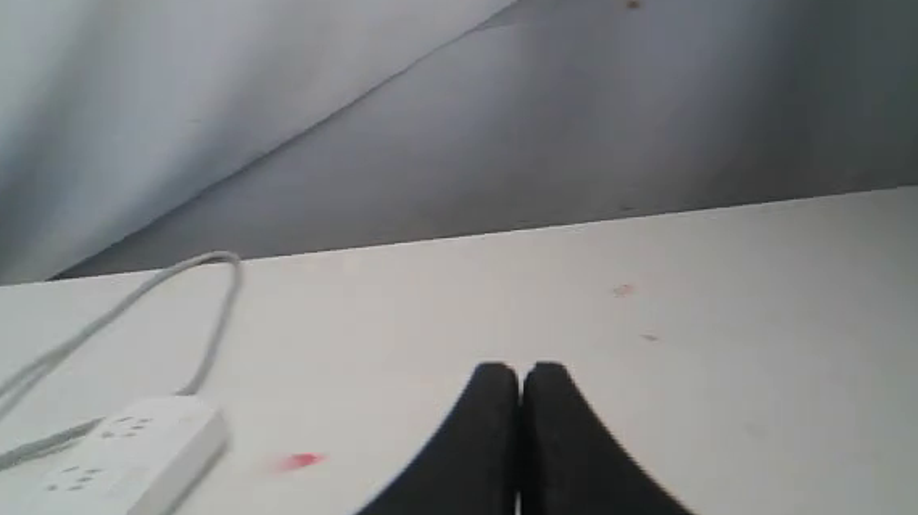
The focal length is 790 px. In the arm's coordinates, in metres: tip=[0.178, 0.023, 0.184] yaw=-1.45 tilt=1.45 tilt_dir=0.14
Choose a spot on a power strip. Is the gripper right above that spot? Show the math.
Power strip: pixel (92, 504)
Going straight down, the gripper lands: below the picture
Error right in the picture ≈ -0.236 m
Error up in the picture ≈ 0.206 m
Picture right, in the arm's axes = (cos(yaw), sin(yaw)) = (cos(-1.45), sin(-1.45)) = (0.121, -0.993)
Picture up, in the arm's axes = (-sin(yaw), cos(yaw)) = (0.993, 0.121)
Move = error right · picture right + error up · picture up = -0.236 · (0.121, -0.993) + 0.206 · (0.993, 0.121) = (0.176, 0.259) m
New position = tip + move = (0.178, 0.023) + (0.176, 0.259) = (0.354, 0.282) m
Length of the move = √(0.176² + 0.259²) = 0.313 m
Lined up (within 0.02 m)? 0.313 ≥ 0.02, so no
